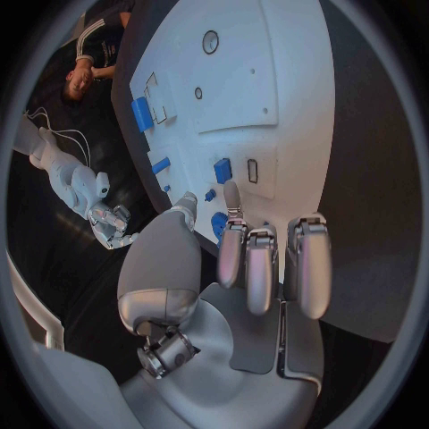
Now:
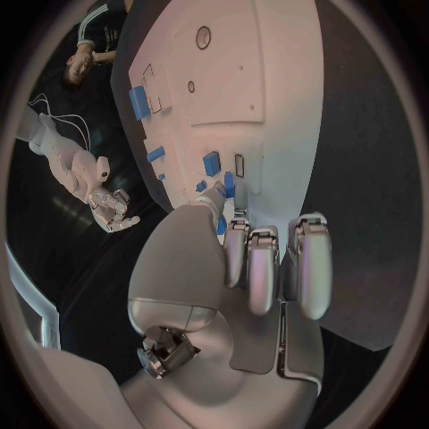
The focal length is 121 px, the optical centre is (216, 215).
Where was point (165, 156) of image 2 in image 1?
[171, 167]
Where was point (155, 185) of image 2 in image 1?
[159, 198]
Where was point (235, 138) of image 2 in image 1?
[247, 143]
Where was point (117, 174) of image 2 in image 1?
[119, 189]
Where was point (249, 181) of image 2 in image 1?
[263, 186]
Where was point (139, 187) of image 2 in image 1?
[143, 201]
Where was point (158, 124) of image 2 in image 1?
[163, 135]
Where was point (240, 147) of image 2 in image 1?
[253, 152]
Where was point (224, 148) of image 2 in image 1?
[236, 154]
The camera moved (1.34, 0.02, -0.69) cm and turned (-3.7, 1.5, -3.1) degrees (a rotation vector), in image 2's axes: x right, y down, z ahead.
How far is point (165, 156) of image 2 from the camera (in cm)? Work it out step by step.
Same point in image 1: (171, 167)
Lens distortion: too large to triangulate
Depth ≈ 24.5 cm
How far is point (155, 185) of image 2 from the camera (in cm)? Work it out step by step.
Same point in image 1: (159, 198)
Lens distortion: too large to triangulate
Depth ≈ 45.3 cm
